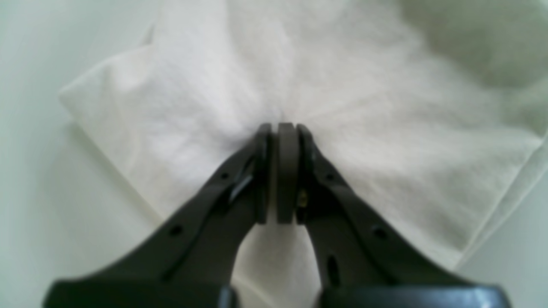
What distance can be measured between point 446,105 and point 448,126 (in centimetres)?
1.2

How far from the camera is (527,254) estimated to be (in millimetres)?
128

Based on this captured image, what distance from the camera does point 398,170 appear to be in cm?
11.7

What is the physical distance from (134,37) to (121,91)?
4.2 centimetres

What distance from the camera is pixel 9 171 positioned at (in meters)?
0.14

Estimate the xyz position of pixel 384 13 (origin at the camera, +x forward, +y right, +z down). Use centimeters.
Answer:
(13.7, 6.3, -8.5)

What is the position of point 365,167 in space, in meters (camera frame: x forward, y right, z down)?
(0.119, 0.044, 0.006)

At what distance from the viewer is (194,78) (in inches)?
5.24

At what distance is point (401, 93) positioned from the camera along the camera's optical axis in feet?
0.44

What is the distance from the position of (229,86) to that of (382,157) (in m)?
0.10

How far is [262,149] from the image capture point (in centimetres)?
9.8

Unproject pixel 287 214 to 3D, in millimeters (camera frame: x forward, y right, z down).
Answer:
(103, 4, 26)

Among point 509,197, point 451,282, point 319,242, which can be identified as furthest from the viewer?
point 509,197

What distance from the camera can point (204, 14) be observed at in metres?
0.14

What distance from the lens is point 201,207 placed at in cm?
6.9

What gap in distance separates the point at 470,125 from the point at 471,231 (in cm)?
5.8

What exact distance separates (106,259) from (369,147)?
0.557 ft

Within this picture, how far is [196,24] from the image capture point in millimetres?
139

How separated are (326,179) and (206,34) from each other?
0.376ft

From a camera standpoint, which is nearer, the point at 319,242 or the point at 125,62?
the point at 319,242

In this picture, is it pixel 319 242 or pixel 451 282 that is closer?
pixel 451 282

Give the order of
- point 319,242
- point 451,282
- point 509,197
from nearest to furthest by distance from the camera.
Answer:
point 451,282, point 319,242, point 509,197
